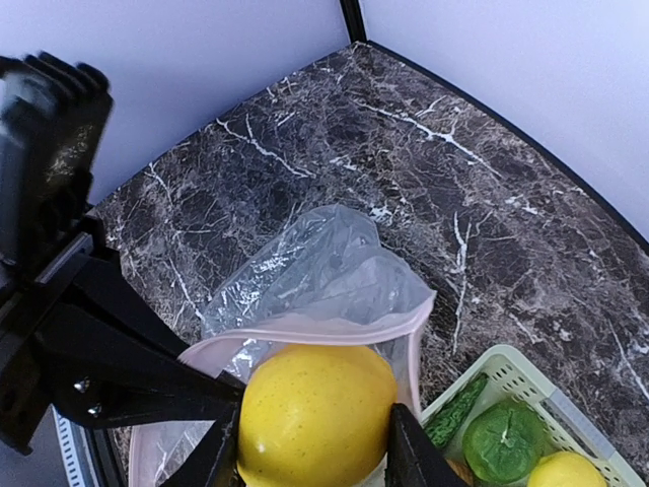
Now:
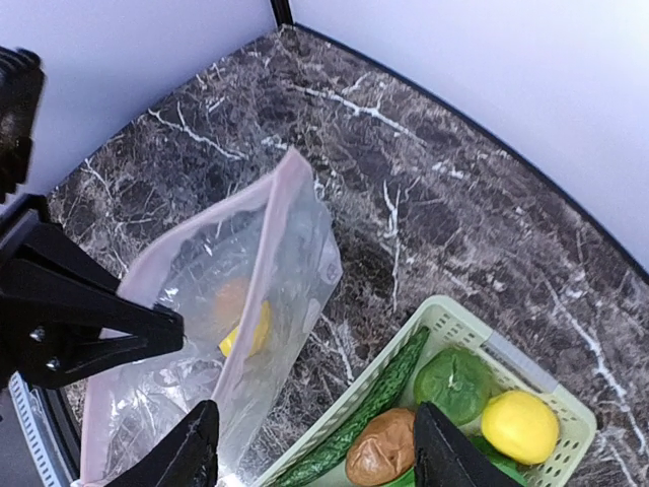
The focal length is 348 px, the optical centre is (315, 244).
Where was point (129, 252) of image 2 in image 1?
[184, 261]
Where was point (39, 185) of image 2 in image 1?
[101, 184]
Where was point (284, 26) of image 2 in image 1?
[358, 43]
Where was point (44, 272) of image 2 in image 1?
moved
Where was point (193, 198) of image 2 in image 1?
[255, 213]
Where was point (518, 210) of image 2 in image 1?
[592, 253]
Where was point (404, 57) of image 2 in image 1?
[480, 81]
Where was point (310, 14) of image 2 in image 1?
[385, 32]
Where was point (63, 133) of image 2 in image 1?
[128, 135]
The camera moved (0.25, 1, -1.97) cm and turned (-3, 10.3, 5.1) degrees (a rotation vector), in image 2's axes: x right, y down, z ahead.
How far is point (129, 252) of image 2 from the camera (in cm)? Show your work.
Match in image 1: (184, 261)
Lens distortion: too large to triangulate
Depth by eye ≈ 45.6 cm
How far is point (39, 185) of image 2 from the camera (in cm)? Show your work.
Match in image 1: (101, 184)
Lens distortion: too large to triangulate
Depth by eye ≈ 54.7 cm
